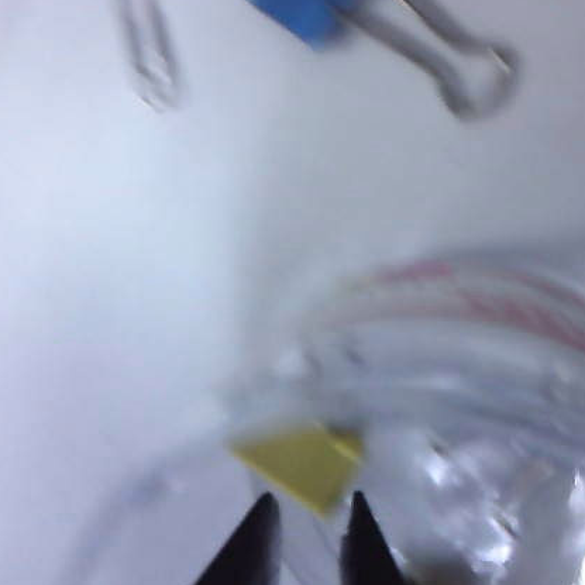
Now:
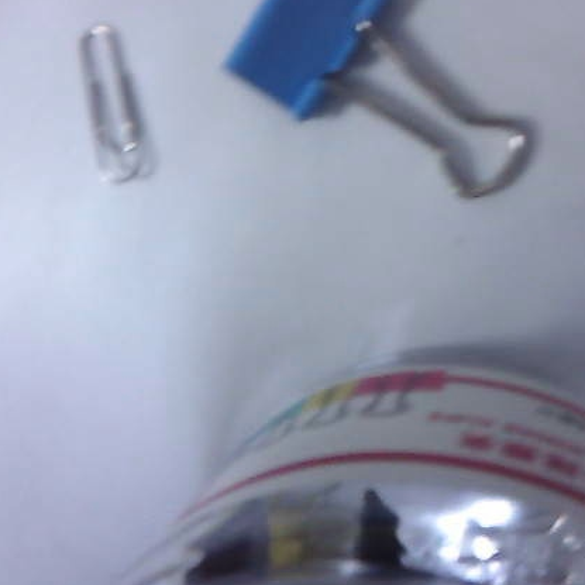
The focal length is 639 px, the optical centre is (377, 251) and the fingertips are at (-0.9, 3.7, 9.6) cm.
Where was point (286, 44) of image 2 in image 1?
out of view
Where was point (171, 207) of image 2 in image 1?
[201, 129]
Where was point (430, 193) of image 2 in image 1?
[428, 114]
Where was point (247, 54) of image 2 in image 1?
out of view
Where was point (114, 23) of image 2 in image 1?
out of view
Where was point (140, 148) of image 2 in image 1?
[173, 77]
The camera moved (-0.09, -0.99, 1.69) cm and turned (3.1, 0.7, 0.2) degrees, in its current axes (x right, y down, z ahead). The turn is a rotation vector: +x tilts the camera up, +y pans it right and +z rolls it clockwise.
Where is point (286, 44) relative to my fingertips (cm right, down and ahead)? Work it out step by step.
In image 1: out of view, so can't triangulate
Depth ~ 10.2 cm
Right of the camera = (x - centre x) * depth / focal length = (286 - 377) * 10.2 / 639 = -1.5 cm
Down from the camera = (y - centre y) * depth / focal length = (44 - 251) * 10.2 / 639 = -3.3 cm
Offset = (right, down, depth) - fingertips = (-1.5, -3.3, 10.2) - (-0.9, 3.7, 9.6) = (-0.6, -7.0, 0.6) cm
Between the fingers? no
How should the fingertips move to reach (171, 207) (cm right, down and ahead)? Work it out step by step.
In image 1: (201, 129)
Lens distortion: small
Corrected for the turn = (201, 129) rotated by (-3.1, -0.7, -0.2) degrees = (194, 165)
Shift in y = 165 - 207 = -42 px
Pixels from centre = 165 - 251 = -86 px
Depth = (focal length * move down - pixels from centre * move ahead) / shift = (639 * (-0.99) - (-86) * 1.69) / (-42) = (-632.61 - (-145.34)) / (-42) = -487.27 / (-42) = 11.6 cm
Right of the camera = (x - centre x) * depth / focal length = (171 - 377) * 11.6 / 639 = -3.7 cm
Down from the camera = (y - centre y) * depth / focal length = (207 - 251) * 11.6 / 639 = -0.8 cm
Offset = (right, down, depth) - fingertips = (-3.7, -0.8, 11.6) - (-0.9, 3.7, 9.6) = (-2.8, -4.5, 2.0) cm
Between the fingers? no
